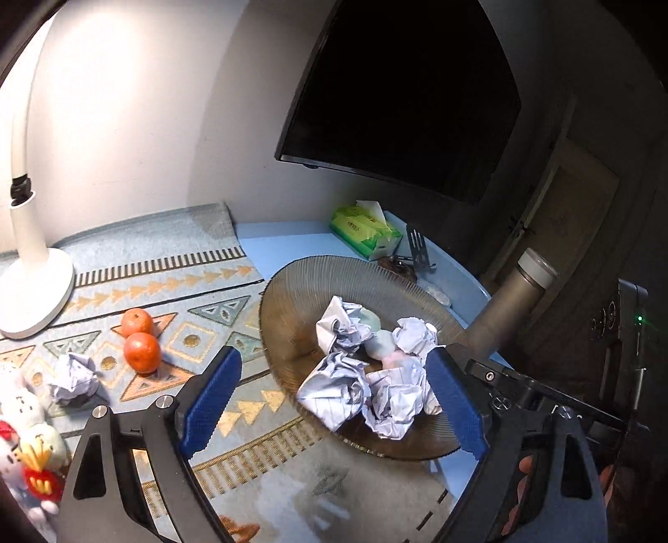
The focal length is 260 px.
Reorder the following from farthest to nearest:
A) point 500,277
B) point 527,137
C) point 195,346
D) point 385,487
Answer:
point 500,277 > point 527,137 > point 195,346 > point 385,487

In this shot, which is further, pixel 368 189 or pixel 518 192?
pixel 518 192

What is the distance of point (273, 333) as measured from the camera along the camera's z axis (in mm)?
232

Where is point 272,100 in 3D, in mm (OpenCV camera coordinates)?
(-94, -288, 334)

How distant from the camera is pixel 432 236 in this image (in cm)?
105.2

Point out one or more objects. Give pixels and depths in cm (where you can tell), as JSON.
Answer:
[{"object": "ribbed brown glass plate", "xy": [301, 293]}, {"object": "patterned mat", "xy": [188, 301], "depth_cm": 28.1}]

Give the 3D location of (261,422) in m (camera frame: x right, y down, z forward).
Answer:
(-0.064, 0.133, 0.204)

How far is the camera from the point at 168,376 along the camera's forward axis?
0.200 meters

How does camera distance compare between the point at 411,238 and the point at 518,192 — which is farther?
the point at 518,192

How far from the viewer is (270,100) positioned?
33.3cm

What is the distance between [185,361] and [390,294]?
11.23 inches

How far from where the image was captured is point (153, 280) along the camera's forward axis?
0.915 ft

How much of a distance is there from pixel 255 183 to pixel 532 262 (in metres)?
0.475

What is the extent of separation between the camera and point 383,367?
28.6 cm

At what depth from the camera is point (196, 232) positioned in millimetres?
379

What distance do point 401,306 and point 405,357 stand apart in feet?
0.344

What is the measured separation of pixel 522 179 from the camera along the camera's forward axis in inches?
48.35

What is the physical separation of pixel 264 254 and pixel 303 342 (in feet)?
0.601
